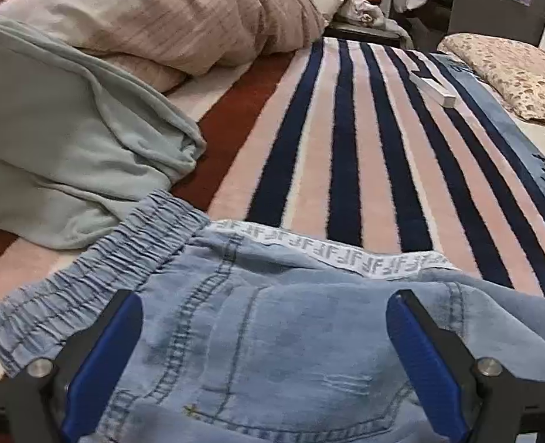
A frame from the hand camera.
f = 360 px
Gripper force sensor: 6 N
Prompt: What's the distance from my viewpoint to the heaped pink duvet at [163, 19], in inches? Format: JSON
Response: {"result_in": 17.2}

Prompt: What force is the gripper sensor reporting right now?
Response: 6 N

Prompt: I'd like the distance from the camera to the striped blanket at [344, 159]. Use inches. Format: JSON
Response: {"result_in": 16.2}

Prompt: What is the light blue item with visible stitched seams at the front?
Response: A denim garment, likely jeans.

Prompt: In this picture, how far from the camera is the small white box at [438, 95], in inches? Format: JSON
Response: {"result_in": 24.5}

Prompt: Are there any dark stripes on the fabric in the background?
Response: Yes, dark navy stripes.

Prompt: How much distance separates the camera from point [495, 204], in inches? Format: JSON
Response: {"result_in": 14.2}

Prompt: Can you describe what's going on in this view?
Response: The gripper is facing a surface covered with fabrics, with a pair of light blue denim jeans spread out in front. Behind them is a striped cloth in dark navy and pink, with bunched grey-green and pinkish fabric to the left. A small white object rests on the stripes farther back.

